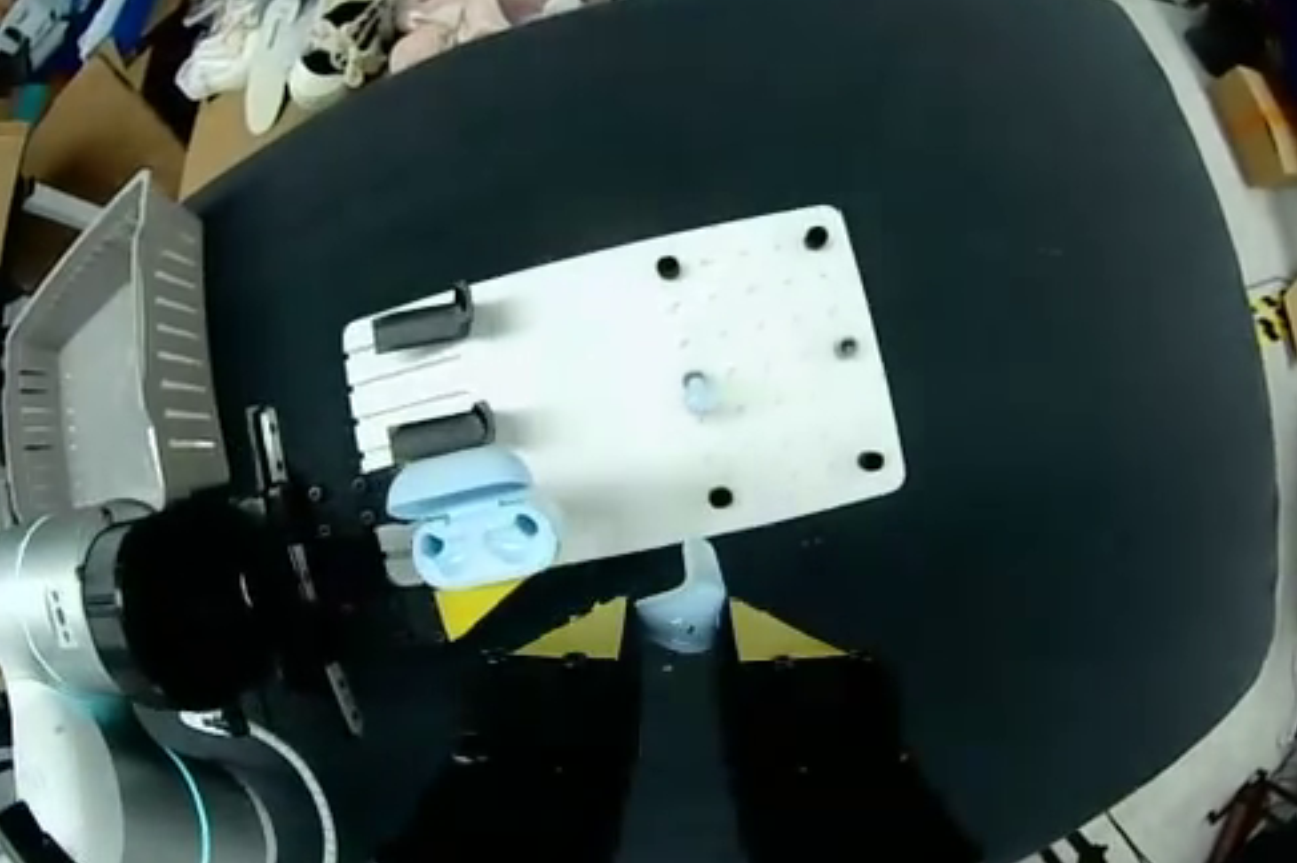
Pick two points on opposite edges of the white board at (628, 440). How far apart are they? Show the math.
Actual size ≈ 15.7 cm
Edge pixels: (587, 257), (653, 548)
Size in pixels = √((653 − 587)² + (548 − 257)²) = 298 px
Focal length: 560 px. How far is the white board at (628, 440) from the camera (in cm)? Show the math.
Depth = focal length × actual size ÷ size in pixels = 560 × 15.7 ÷ 298 = 29.5 cm
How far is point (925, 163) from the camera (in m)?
0.298
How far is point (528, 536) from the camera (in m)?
0.164
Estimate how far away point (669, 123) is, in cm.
30.4
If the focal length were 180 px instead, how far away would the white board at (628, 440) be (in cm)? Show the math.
Depth = focal length × actual size ÷ size in pixels = 180 × 15.7 ÷ 298 = 9.5 cm
